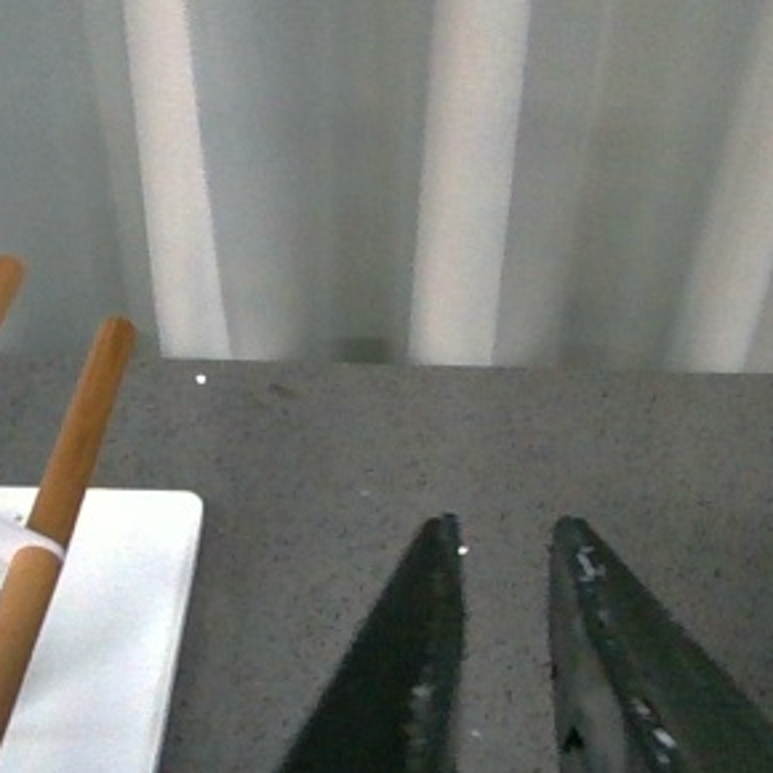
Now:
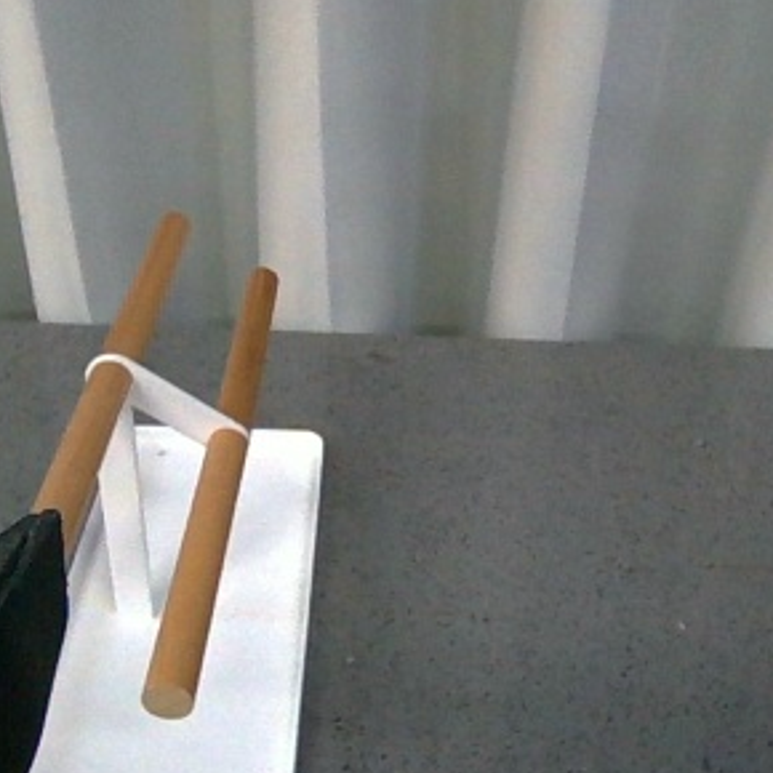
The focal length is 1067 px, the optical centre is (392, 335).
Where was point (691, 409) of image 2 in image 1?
[632, 452]
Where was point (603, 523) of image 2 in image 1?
[520, 603]
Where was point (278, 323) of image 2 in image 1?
[170, 354]
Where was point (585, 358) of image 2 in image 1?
[516, 389]
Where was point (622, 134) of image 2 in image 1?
[553, 141]
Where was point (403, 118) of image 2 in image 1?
[303, 123]
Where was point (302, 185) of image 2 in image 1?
[188, 200]
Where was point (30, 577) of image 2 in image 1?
on the gripper
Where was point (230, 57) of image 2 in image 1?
[102, 52]
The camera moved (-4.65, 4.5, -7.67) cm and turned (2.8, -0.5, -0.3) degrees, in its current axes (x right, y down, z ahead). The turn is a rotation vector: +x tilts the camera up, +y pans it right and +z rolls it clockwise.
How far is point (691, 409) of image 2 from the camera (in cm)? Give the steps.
Same point in image 1: (632, 452)
Lens distortion: small
Corrected for the turn = (632, 452) rotated by (-2.8, 0.5, 0.3) degrees = (643, 507)
Parallax in y = 507 - 409 = 98 px
Pixels from centre = 507 - 335 = 172 px
Depth = (focal length * move down - pixels from centre * move ahead) / parallax = (1067 * 4.5 - 172 * (-7.67)) / 98 = (4801.5 - (-1319.24)) / 98 = 6120.74 / 98 = 62.5 cm
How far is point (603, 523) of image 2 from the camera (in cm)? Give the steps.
Same point in image 1: (520, 603)
Lens distortion: small
Corrected for the turn = (520, 603) rotated by (-2.8, 0.5, 0.3) degrees = (530, 660)
Parallax in y = 660 - 523 = 137 px
Pixels from centre = 660 - 335 = 325 px
Depth = (focal length * move down - pixels from centre * move ahead) / parallax = (1067 * 4.5 - 325 * (-7.67)) / 137 = (4801.5 - (-2492.75)) / 137 = 7294.25 / 137 = 53.2 cm
